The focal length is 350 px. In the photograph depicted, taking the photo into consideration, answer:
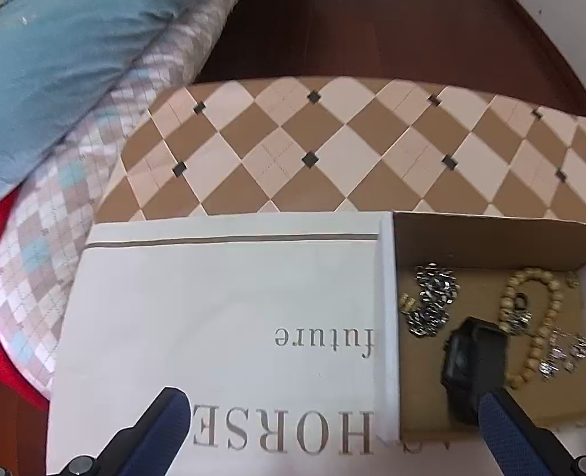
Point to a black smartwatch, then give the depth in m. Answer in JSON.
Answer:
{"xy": [471, 357], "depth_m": 0.169}

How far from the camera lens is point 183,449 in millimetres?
201

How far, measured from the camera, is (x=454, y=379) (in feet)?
0.603

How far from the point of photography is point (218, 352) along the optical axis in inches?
9.10

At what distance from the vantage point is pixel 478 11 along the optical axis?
125.3cm

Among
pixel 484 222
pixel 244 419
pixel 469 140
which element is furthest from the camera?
pixel 469 140

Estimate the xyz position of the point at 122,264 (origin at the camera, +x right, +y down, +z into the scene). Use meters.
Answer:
(-0.145, 0.018, 0.275)

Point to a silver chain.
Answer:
(430, 299)

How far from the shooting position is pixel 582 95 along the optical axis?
86.3 cm

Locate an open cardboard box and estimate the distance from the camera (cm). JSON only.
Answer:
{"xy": [502, 237], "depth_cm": 19.2}

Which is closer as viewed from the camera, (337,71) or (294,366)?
(294,366)

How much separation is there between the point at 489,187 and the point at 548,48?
138.9cm

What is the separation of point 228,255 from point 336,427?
0.478ft

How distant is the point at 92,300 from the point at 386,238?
24.1cm

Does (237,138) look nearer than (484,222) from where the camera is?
No

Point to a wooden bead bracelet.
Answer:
(555, 293)

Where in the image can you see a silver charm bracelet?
[566,353]

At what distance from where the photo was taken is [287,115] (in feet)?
1.074

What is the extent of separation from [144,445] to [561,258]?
272mm

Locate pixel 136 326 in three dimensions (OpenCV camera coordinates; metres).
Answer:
(-0.123, 0.064, 0.248)

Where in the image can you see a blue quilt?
[13, 69]

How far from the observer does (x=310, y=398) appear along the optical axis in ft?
0.685

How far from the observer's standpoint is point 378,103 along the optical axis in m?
0.323
